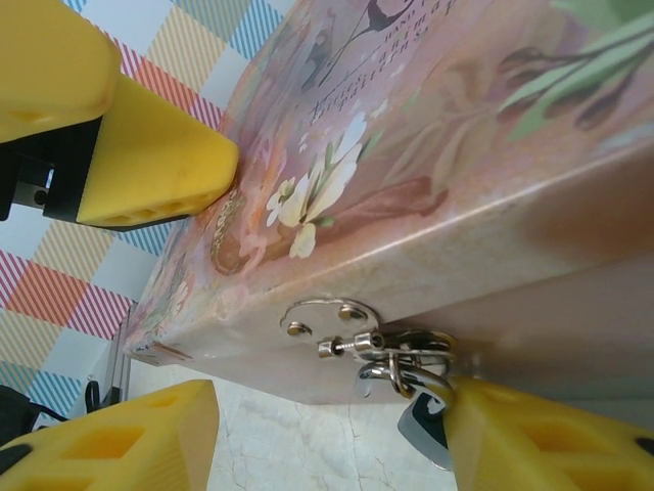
1. Seen from the camera, which is farther off, the spot at x=261, y=86 or the spot at x=187, y=451?
(A) the spot at x=187, y=451
(B) the spot at x=261, y=86
B
2. Estimate the distance between the camera and the spot at x=612, y=422.
(A) 39 mm
(B) 120 mm
(C) 22 mm
(D) 68 mm
D
3. Estimate how far the spot at x=349, y=340 lies from the spot at x=261, y=86 in the physical scene.
(A) 73 mm
(B) 138 mm
(C) 260 mm
B
4. Could you figure out which of the spot at x=343, y=177 and the spot at x=290, y=471 is farther away?
(A) the spot at x=290, y=471
(B) the spot at x=343, y=177
A
5. Tell me the distance between the camera and the spot at x=349, y=340.
(A) 77 mm
(B) 46 mm
A
6. Find the distance between the spot at x=420, y=76 and the camera.
(A) 68 mm
(B) 7 mm
(C) 14 mm
(D) 31 mm
A
7. What's the spatial distance between the spot at x=187, y=451 and the spot at x=420, y=76?
(A) 82 mm
(B) 38 mm
A
